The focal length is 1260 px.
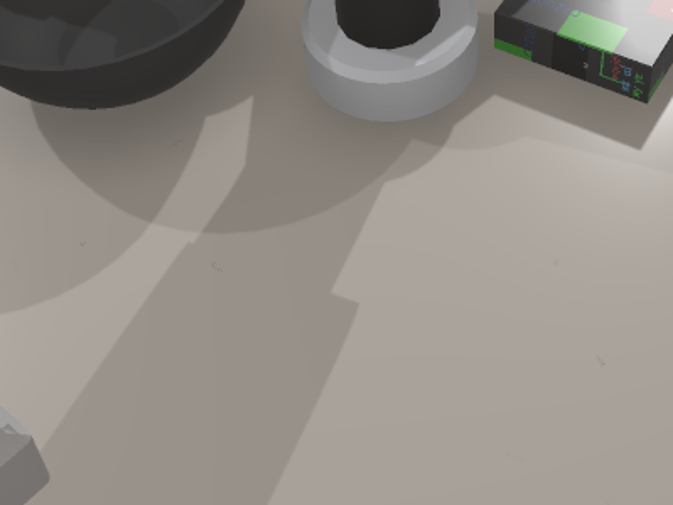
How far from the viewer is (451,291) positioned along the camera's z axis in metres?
0.55

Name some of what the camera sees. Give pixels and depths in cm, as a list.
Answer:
- box (604, 9): 60.5 cm

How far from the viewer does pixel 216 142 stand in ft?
2.01

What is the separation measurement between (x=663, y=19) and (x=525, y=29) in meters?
0.07

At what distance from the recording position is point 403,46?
1.939 feet

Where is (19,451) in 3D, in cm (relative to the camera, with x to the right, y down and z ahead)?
(-6.6, 4.2, 26.5)

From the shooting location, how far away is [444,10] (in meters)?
0.60

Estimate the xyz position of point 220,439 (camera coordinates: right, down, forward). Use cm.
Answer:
(-4.8, 7.7, 52.0)

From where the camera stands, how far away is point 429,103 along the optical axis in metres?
0.60

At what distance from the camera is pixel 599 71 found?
23.71 inches

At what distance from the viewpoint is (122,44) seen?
0.65 metres

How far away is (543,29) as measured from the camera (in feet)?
1.98
